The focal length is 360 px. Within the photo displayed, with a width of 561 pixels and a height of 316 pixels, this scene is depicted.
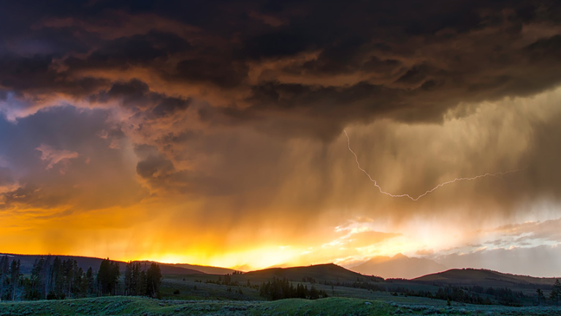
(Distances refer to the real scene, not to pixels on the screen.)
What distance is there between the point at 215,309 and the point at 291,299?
15320 mm

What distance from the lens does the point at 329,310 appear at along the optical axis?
59938mm

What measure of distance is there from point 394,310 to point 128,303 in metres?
56.5

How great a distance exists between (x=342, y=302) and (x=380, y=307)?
307 inches

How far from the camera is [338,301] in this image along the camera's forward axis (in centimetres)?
6278

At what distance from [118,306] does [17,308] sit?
2122 cm

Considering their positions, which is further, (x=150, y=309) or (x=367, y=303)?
(x=150, y=309)

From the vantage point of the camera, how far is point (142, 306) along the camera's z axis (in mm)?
76250

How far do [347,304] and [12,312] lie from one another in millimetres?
67084

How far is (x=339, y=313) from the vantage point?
57.4 meters

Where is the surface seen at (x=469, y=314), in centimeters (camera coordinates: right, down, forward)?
(2646, 2186, 5031)

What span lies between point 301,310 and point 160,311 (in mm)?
28139

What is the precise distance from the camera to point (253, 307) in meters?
72.2

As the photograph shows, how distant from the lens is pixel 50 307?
253 feet

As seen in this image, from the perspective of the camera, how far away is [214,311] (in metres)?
69.9

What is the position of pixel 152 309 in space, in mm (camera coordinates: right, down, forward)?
(-25867, 30436, 72438)

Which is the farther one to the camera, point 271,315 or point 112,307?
point 112,307

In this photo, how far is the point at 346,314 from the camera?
184 ft

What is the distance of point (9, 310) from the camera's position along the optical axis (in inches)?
2911

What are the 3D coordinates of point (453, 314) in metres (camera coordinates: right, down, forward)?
(23.87, 21.65, 49.59)
